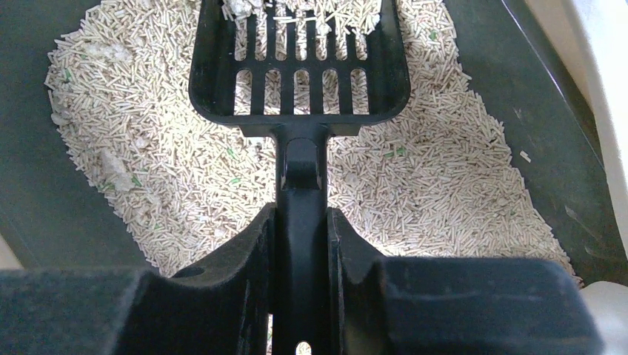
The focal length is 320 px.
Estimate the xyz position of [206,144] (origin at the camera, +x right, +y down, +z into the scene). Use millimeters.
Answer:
(-69, -19, 196)

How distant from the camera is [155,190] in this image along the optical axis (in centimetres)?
19.9

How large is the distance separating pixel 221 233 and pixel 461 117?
6.35 inches

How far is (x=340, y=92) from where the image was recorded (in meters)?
0.17

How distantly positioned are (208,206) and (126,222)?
5.8 cm

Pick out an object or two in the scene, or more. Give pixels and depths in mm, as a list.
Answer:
- litter (415, 185): 194 mm

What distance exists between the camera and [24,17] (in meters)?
0.16

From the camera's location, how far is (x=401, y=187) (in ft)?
0.64

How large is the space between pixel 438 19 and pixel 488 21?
30 millimetres

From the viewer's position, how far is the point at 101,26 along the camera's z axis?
7.02 inches

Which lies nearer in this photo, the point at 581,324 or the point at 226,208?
the point at 581,324

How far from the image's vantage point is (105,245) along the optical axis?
194 millimetres

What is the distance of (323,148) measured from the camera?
0.14 m

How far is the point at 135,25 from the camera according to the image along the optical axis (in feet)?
0.60

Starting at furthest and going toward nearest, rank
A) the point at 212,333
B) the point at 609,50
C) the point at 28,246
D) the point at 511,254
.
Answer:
the point at 511,254, the point at 28,246, the point at 609,50, the point at 212,333

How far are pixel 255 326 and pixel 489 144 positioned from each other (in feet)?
0.54

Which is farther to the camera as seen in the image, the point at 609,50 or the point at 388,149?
the point at 388,149

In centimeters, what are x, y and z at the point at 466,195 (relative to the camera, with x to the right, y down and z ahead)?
(8.8, 1.2, 19.4)
